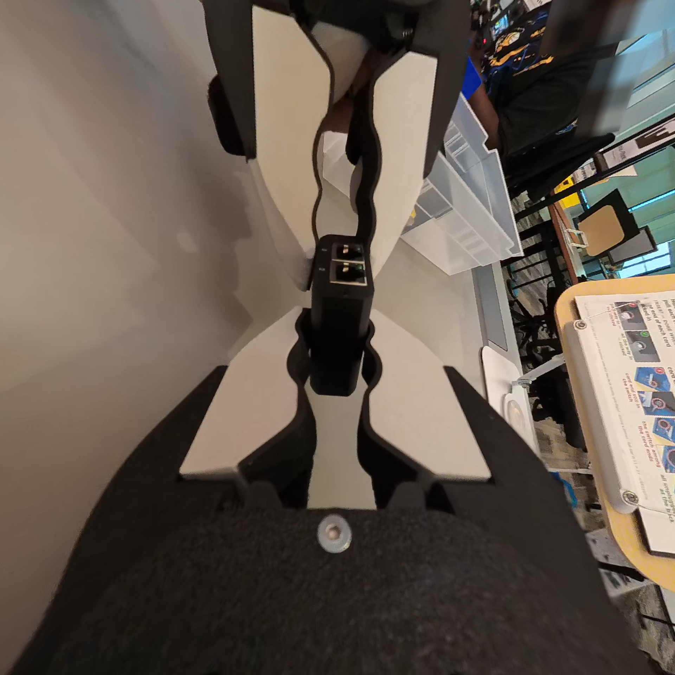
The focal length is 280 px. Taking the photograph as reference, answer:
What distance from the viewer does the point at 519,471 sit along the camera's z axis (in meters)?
0.063

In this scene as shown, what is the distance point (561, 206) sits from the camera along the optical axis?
2383 mm

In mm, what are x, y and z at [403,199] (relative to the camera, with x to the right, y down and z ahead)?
(29, -61, 125)

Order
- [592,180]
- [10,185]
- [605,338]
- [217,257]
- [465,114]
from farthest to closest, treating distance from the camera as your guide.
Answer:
[592,180], [465,114], [605,338], [217,257], [10,185]

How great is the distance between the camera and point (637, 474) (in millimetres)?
292

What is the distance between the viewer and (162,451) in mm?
66

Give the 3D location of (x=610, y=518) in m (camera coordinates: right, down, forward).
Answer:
(0.279, 0.185, 0.289)

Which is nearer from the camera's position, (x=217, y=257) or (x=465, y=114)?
(x=217, y=257)

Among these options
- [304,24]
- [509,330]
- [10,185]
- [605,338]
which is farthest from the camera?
[509,330]

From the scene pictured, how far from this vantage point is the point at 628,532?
281 millimetres

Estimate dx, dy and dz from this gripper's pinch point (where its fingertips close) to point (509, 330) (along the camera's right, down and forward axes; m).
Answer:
(0.363, -0.004, 0.456)

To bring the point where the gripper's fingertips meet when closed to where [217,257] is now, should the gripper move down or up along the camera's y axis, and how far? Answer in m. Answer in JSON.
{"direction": "up", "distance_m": 0.045}

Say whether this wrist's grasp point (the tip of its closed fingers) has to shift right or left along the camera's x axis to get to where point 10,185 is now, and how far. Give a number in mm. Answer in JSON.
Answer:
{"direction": "left", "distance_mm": 156}

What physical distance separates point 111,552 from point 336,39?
0.171 m

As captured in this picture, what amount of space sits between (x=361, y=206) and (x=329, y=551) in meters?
0.126

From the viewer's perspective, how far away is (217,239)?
20.1cm

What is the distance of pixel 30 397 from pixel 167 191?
0.139m

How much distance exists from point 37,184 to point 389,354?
193mm

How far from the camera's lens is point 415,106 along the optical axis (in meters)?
0.112

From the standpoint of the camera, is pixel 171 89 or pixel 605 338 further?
pixel 605 338

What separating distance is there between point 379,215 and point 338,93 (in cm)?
6.1

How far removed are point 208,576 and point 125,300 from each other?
15.7cm

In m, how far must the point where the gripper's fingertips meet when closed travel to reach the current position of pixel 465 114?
0.457

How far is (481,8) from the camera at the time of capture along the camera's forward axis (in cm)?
83.9

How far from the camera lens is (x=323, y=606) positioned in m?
0.041

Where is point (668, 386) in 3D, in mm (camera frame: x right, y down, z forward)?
(369, 54, 316)

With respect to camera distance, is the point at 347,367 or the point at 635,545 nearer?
the point at 347,367
